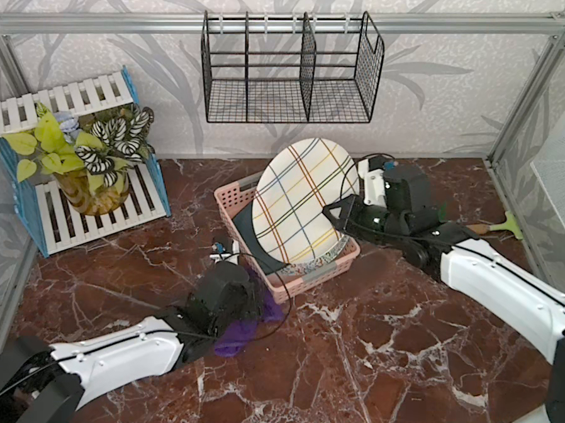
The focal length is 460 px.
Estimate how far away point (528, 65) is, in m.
1.066
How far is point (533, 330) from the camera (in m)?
0.502
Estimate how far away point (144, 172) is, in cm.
116.8
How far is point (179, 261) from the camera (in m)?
1.032
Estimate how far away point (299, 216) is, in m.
0.903
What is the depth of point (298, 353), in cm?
89.8
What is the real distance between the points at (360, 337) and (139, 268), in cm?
48.8
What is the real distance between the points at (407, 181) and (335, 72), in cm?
50.6
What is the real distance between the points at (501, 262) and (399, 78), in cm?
64.4
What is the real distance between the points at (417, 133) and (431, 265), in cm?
68.2
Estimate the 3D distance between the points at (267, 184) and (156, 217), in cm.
29.7
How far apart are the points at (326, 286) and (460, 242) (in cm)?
41.5
